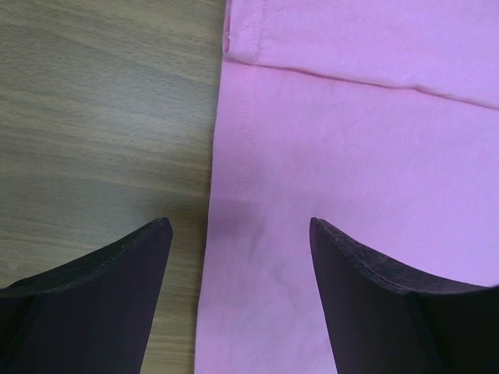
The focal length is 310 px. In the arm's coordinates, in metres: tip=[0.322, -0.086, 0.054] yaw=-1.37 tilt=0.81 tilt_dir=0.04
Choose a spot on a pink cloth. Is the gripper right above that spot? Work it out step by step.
Pink cloth: at (357, 117)
Where the gripper would land: (231, 211)
Gap right in the picture: about 0.081 m
Gap up in the picture: about 0.059 m
Picture right, in the arm's axes = (cos(yaw), sin(yaw)) = (cos(-1.37), sin(-1.37)) = (0.199, -0.980)
Picture up, in the arm's axes = (-sin(yaw), cos(yaw)) = (0.980, 0.199)
Move = gap right * picture right + gap up * picture up = 0.081 * (0.199, -0.980) + 0.059 * (0.980, 0.199) = (0.074, -0.068) m
Goal = tip + move = (0.322, -0.086) + (0.074, -0.068) = (0.396, -0.154) m
Distance to move = sqrt(0.074^2 + (-0.068)^2) = 0.100 m
Lined up (within 0.02 m)? 0.100 >= 0.02, so no
